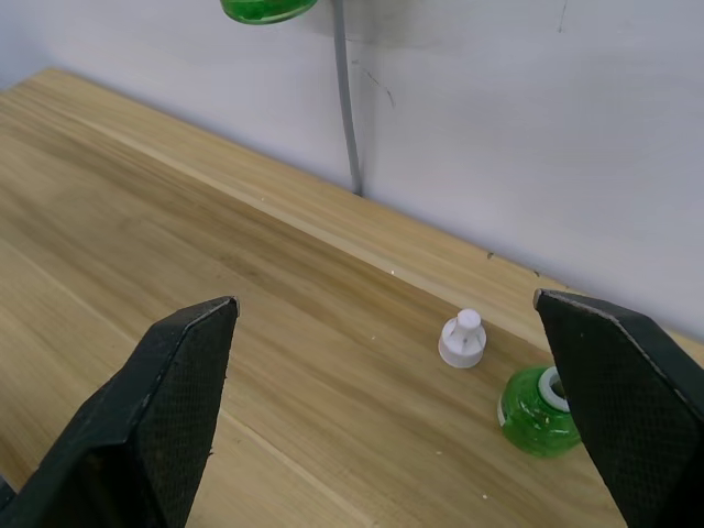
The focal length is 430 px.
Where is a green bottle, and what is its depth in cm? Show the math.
Position in the image: (536, 420)
Opposite edges: (519, 372), (548, 455)
Apparent size = sqrt((548 - 519)^2 + (455 - 372)^2) = 88 px
Real size: about 4.4 cm
Depth = focal length * real size / apparent size = 430 * 4.4 / 88 = 21.5 cm
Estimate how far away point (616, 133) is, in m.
0.212
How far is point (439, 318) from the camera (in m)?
0.288
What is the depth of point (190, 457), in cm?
7.4
